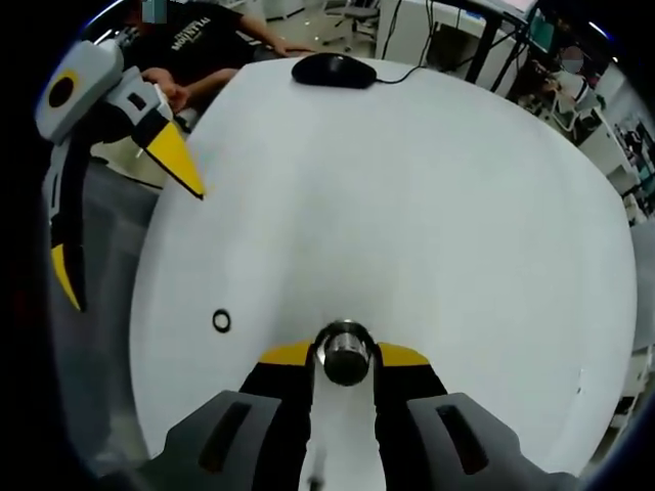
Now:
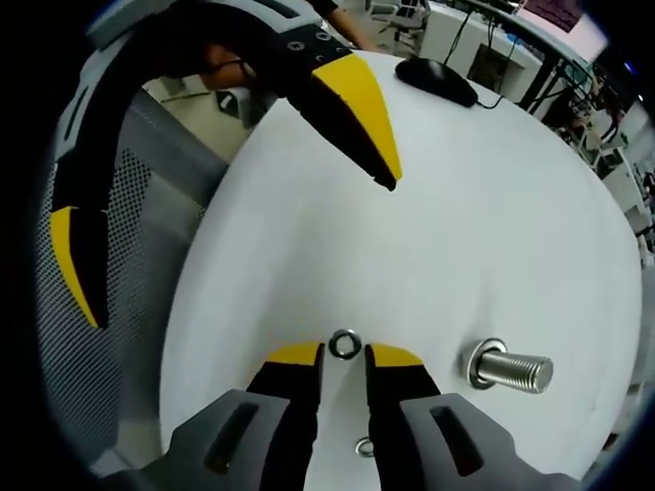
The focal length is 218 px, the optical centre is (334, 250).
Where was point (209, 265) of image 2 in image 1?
[146, 271]
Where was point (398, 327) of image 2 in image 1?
[259, 308]
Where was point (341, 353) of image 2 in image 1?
[220, 329]
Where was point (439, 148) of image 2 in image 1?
[316, 140]
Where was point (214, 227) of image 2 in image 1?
[148, 243]
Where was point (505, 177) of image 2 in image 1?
[397, 151]
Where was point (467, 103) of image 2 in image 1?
[364, 85]
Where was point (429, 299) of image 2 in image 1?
[286, 282]
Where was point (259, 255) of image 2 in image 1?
[172, 259]
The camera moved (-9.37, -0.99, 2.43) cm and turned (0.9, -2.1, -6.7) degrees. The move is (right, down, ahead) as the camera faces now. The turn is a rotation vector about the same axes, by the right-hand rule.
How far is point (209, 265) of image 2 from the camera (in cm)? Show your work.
Match in image 1: (146, 271)
Lens distortion: too large to triangulate
Estimated depth ≈ 14.1 cm
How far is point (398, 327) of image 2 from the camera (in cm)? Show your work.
Match in image 1: (259, 308)
Lens distortion: too large to triangulate
Estimated depth ≈ 12.5 cm
